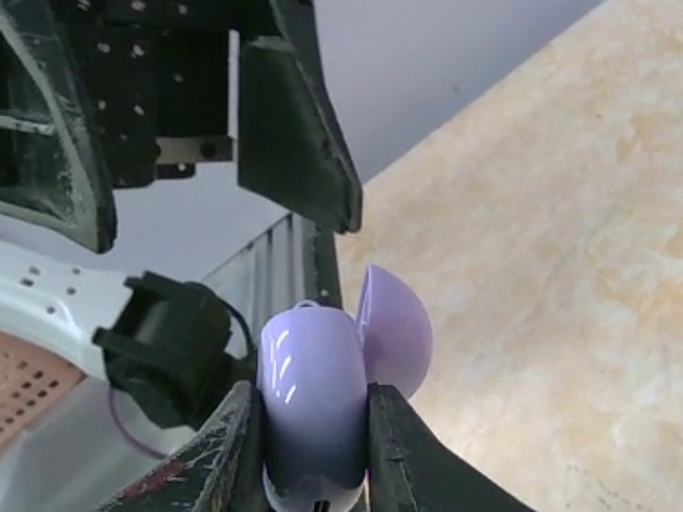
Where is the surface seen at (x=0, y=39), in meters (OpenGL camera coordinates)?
(-0.092, 0.058, -0.195)

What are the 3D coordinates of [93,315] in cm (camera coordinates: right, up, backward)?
(-16.2, -3.9, -46.2)

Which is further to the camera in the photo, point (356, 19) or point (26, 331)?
point (356, 19)

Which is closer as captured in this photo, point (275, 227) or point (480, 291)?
point (480, 291)

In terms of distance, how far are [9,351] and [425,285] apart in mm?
565

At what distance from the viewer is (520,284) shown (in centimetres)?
47.7

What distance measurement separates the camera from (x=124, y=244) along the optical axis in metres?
0.816

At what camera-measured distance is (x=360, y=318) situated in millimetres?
150

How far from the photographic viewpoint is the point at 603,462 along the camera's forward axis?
1.138 feet

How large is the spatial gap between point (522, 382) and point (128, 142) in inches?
11.08

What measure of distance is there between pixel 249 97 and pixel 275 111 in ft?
0.055

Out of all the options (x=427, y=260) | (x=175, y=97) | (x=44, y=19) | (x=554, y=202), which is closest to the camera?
(x=44, y=19)

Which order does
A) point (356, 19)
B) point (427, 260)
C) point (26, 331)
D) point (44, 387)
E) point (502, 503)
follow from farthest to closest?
1. point (44, 387)
2. point (356, 19)
3. point (427, 260)
4. point (26, 331)
5. point (502, 503)

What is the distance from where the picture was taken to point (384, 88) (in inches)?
28.95

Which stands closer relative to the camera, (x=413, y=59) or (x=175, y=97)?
(x=175, y=97)

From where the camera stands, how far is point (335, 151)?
7.54 inches

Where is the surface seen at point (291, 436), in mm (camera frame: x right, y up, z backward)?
(-9, -33, -128)

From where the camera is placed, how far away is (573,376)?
1.298 ft

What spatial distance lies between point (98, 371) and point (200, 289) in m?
0.088

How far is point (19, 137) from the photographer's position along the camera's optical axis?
0.634 feet

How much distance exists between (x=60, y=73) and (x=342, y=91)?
0.586 m

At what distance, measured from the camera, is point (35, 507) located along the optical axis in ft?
2.465

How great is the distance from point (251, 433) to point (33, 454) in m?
0.845
